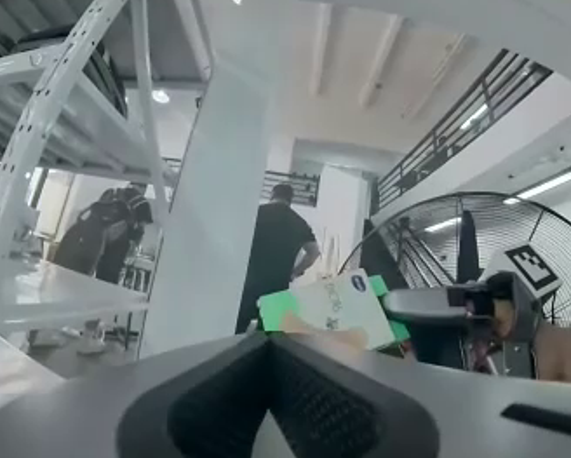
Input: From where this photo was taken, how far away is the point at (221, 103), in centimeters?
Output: 77.6 cm
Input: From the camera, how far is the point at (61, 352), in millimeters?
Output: 1511 mm
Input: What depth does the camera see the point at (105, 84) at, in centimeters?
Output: 55.3 cm
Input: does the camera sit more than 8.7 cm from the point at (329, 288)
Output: yes
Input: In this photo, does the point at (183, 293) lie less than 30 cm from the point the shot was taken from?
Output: no
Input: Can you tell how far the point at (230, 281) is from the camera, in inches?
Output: 27.3 in
